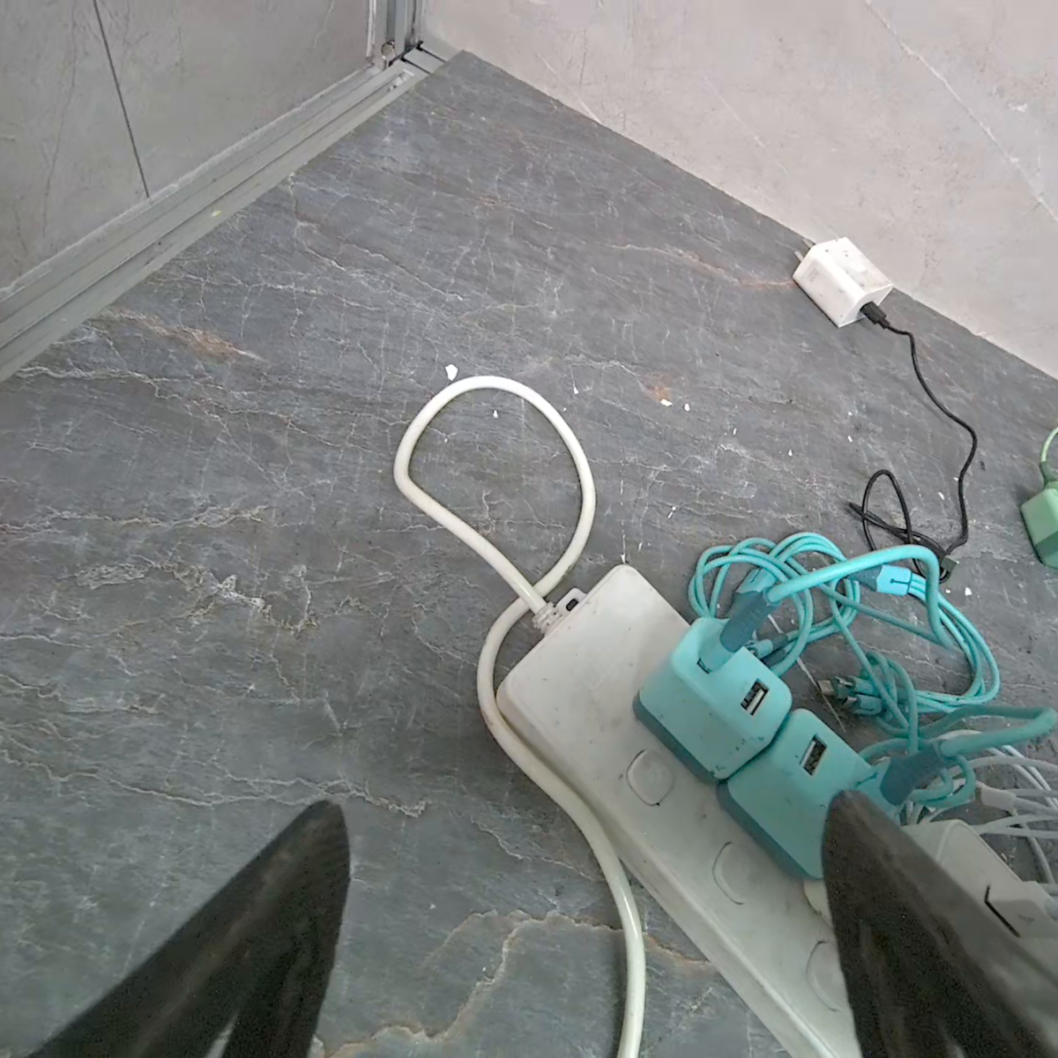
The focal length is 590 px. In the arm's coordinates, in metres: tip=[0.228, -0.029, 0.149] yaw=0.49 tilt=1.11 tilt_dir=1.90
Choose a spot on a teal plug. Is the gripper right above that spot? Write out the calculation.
Teal plug: pixel (780, 791)
Where the gripper would land: (454, 905)
Offset right in the image ~ 0.093 m
Offset up in the image ~ 0.028 m
Image right, in the arm's axes = (cos(yaw), sin(yaw)) = (cos(0.49), sin(0.49)) = (0.882, 0.471)
Image up, in the arm's axes = (-sin(yaw), cos(yaw)) = (-0.471, 0.882)
Move = offset right * image right + offset up * image up = 0.093 * (0.882, 0.471) + 0.028 * (-0.471, 0.882) = (0.069, 0.068) m
Target = tip + move = (0.228, -0.029) + (0.069, 0.068) = (0.297, 0.039) m
Length of the move = sqrt(0.069**2 + 0.068**2) = 0.097 m
Lined up (within 0.02 m)? 0.097 >= 0.02, so no
